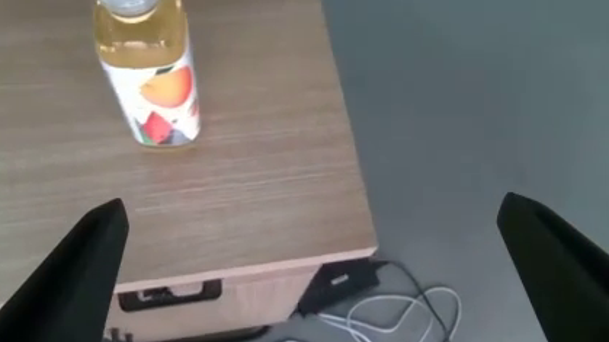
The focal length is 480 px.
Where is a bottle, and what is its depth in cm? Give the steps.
Pixel: (140, 19)
Edge pixels: (104, 65), (190, 54)
Size in pixels = sqrt((190 - 104)**2 + (65 - 54)**2) = 87 px
True size ~ 5.9 cm
Distance from the camera = focal length * true size / size in pixels = 480 * 5.9 / 87 = 32.6 cm
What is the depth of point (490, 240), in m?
1.249
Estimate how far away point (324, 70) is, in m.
0.488
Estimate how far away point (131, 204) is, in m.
0.425
